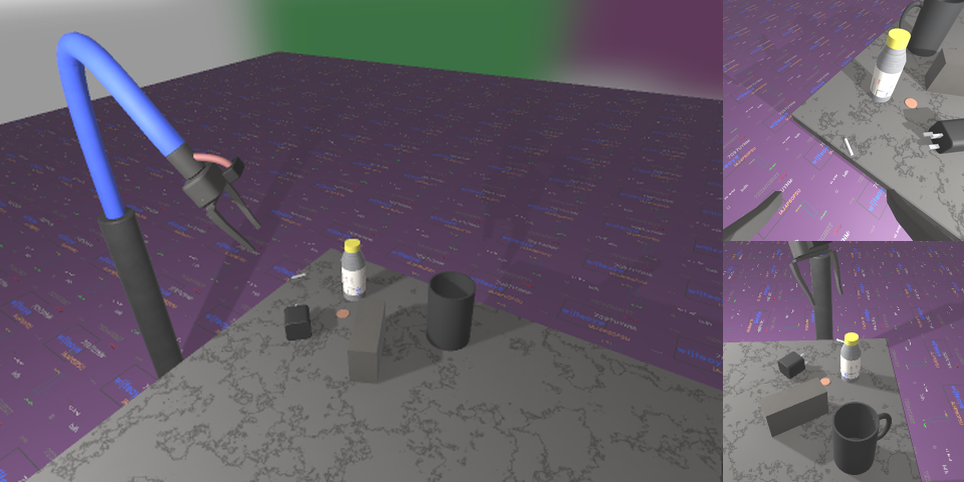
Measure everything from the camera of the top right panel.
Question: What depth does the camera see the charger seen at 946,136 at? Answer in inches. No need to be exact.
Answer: 9 inches, roughly.

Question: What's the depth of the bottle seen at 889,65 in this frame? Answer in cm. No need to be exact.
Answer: Depth: 22 centimeters.

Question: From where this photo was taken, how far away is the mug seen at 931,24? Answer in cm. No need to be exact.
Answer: Roughly 31 centimeters.

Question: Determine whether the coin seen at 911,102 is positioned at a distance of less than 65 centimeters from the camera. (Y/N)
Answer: Y

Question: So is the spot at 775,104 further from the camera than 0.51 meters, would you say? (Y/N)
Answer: Y

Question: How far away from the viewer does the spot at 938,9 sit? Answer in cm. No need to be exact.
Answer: I'd say 29 centimeters.

